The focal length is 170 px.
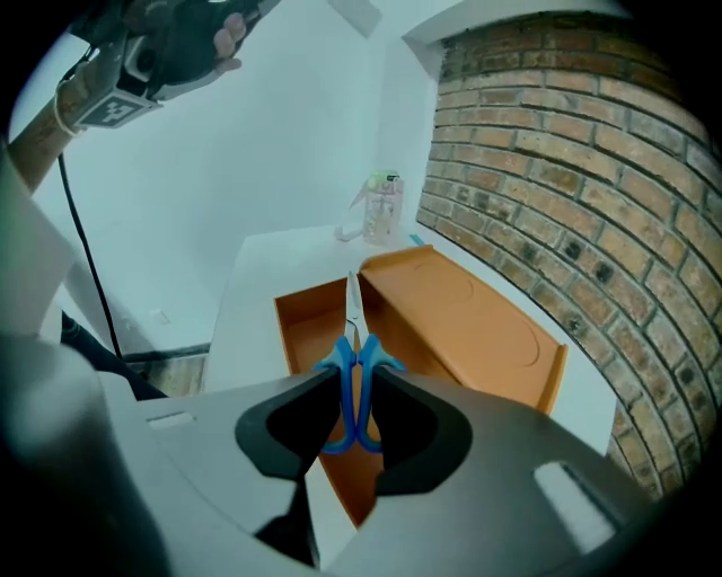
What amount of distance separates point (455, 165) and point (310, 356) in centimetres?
61.6

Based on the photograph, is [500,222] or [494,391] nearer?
[494,391]

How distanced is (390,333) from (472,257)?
394 mm

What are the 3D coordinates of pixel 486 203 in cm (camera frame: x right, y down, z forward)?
(34.0, -21.8, 36.2)

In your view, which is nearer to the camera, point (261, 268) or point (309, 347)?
point (309, 347)

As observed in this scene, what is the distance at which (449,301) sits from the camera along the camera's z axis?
0.601 ft

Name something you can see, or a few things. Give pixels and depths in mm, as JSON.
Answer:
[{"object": "tray", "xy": [302, 330], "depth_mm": 217}, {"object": "bottle", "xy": [382, 209], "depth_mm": 384}]

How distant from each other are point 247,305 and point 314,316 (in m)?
0.120

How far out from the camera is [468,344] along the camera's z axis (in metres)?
0.142

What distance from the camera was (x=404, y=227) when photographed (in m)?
0.571

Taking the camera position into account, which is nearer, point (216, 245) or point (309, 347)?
point (309, 347)

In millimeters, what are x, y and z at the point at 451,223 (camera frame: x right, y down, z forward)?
(299, -198, 487)

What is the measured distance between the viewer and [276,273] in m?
0.320

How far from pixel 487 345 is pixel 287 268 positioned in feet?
1.152

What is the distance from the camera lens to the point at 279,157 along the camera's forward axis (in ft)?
1.311

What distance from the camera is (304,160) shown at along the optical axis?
0.425m

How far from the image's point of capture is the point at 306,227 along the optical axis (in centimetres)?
52.3

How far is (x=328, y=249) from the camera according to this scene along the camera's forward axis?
405 mm
